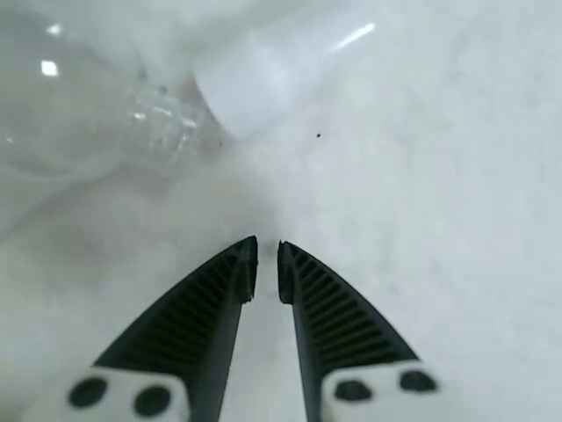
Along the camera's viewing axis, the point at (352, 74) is 0.118 metres out.
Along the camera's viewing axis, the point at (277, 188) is 0.127 metres out.
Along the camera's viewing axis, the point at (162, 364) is 0.083 metres out.
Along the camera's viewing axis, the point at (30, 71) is 0.114 metres out.
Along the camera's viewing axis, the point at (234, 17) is 0.110 metres out.
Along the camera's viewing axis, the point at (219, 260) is 0.118 metres out.
